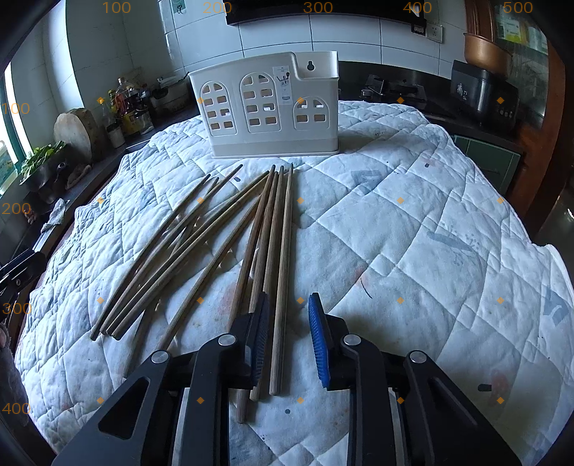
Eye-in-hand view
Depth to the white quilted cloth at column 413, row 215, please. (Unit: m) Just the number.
0.188
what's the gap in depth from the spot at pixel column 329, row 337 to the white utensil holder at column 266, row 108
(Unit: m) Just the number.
0.157
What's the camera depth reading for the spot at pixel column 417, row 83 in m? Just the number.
0.725
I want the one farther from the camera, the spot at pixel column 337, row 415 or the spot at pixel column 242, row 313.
spot at pixel column 242, row 313
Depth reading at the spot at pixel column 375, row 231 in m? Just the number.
0.180
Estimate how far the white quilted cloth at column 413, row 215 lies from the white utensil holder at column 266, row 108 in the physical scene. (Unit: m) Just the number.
0.211
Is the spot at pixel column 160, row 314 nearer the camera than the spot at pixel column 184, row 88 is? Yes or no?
yes
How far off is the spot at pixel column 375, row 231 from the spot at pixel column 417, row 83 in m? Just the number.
1.111
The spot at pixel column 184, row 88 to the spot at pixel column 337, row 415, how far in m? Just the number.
1.202
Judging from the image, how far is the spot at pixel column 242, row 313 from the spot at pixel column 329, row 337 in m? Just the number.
0.078
